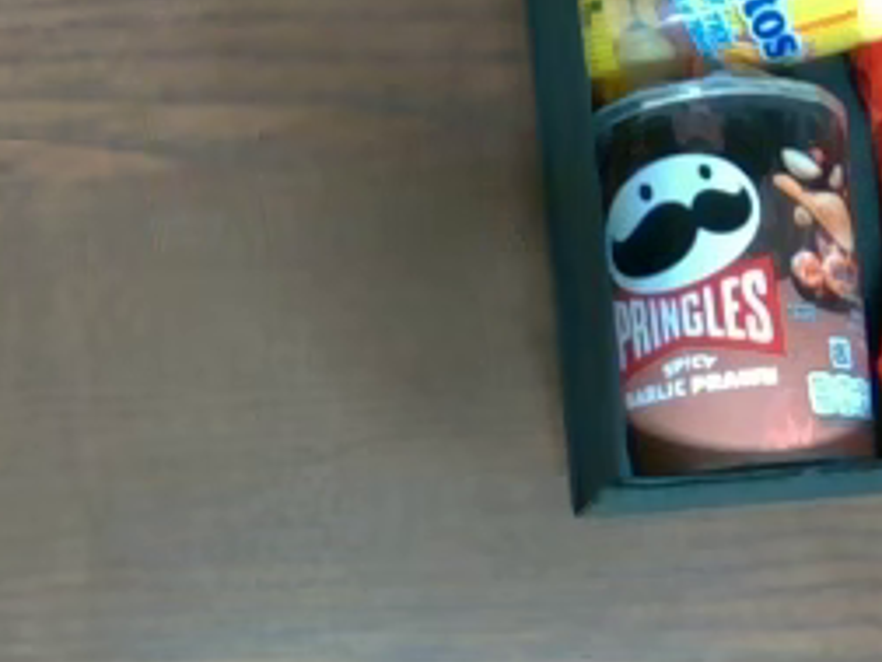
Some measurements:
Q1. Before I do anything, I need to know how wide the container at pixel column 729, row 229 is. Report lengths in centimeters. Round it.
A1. 6 cm

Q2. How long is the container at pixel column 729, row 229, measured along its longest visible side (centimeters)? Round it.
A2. 10 cm

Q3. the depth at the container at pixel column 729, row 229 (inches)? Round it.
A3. 11 in

